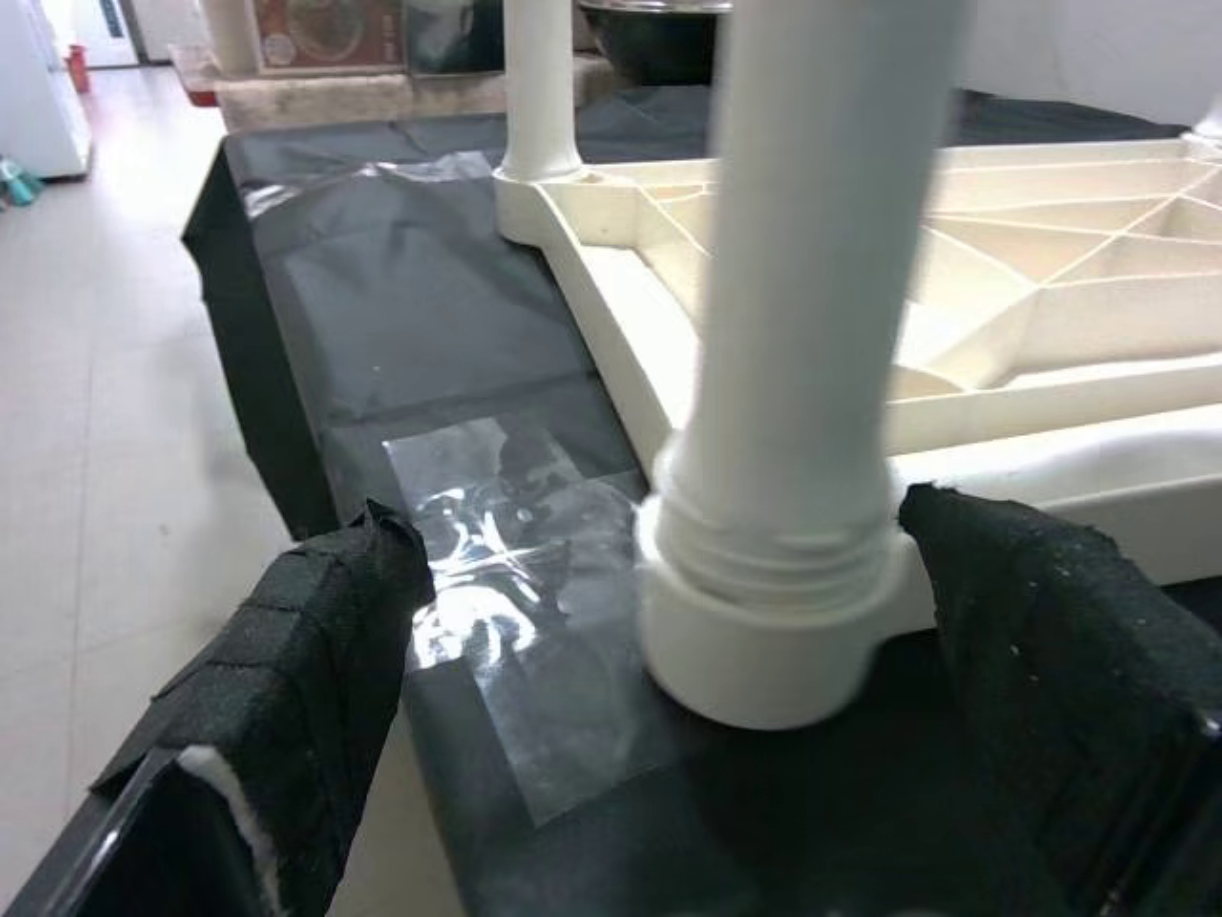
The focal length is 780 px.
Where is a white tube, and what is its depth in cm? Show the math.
Pixel: (541, 151)
Opposite edges: (506, 90), (571, 90)
Size in pixels = 571 − 506 = 65 px
Real size ≈ 3.4 cm
Depth = focal length × real size / size in pixels = 780 × 3.4 / 65 = 40.8 cm
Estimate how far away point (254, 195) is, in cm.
54.1
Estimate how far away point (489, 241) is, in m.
0.444
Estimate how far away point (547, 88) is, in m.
0.399
